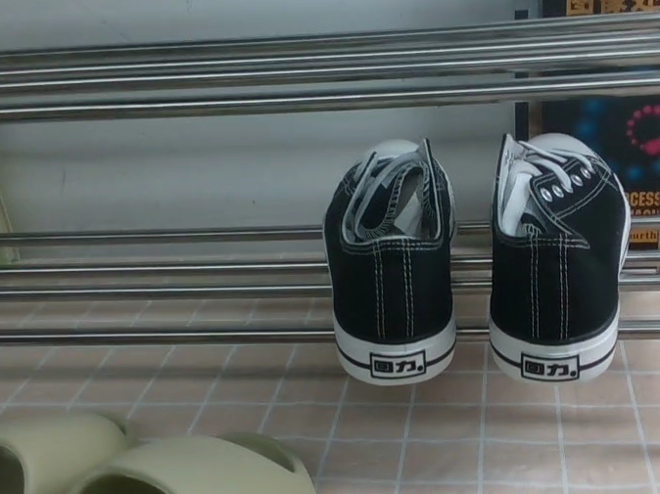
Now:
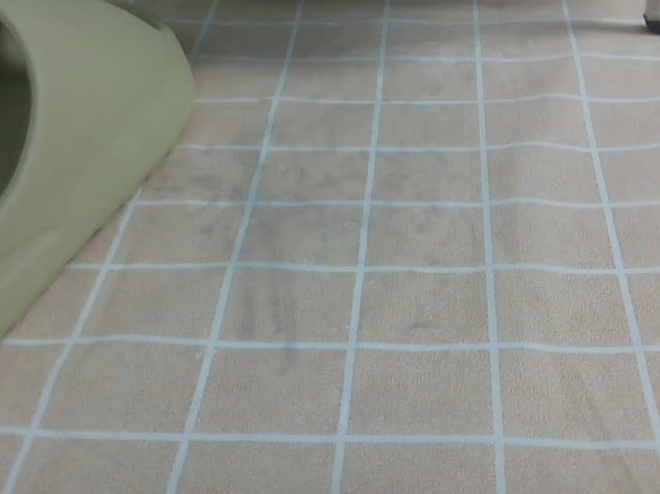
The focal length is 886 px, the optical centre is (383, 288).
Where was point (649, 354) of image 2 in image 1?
out of view
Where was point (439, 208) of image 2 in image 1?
out of view
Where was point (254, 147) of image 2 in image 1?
out of view
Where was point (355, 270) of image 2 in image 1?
out of view
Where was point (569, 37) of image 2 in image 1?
[646, 464]
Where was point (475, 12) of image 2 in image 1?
[560, 432]
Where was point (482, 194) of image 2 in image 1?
out of view
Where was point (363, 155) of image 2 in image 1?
out of view
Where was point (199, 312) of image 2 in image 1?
out of view
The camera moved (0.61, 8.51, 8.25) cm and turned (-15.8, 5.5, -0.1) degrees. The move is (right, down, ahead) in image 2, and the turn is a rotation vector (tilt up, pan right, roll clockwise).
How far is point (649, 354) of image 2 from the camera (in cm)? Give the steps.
In image 1: out of view, so can't triangulate
Depth ~ 29.7 cm
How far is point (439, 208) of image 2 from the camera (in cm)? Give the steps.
In image 1: out of view, so can't triangulate
Depth ~ 35.9 cm
